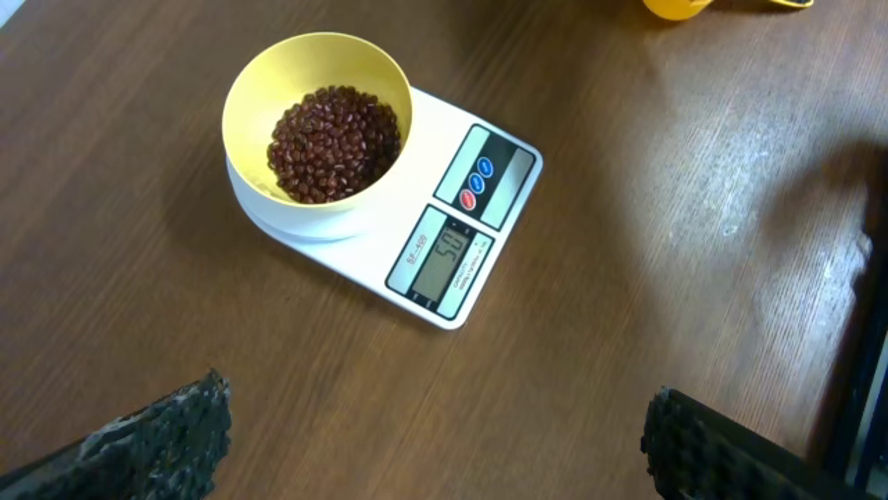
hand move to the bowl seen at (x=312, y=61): 9.0 centimeters left, 5.3 centimeters up, 26.1 centimeters forward
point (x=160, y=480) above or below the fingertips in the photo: below
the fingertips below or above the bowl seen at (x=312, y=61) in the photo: below
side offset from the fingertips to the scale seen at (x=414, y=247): 2.2 centimeters left
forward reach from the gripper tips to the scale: 21.9 centimeters
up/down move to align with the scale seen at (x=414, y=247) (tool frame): 6.7 centimeters down
